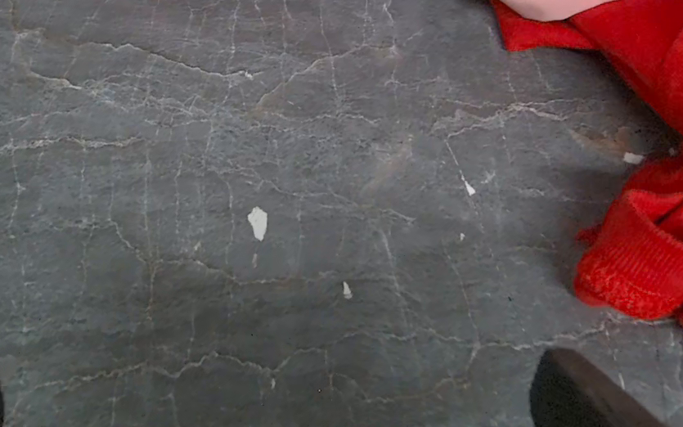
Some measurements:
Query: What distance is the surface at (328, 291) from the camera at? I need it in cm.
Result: 17.5 cm
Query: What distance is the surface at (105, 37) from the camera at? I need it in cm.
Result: 20.7 cm
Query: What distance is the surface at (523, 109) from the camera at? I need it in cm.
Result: 20.9 cm
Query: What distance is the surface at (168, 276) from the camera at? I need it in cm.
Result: 17.2 cm
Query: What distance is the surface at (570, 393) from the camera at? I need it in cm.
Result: 9.8 cm
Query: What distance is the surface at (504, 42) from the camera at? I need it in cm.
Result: 22.2 cm
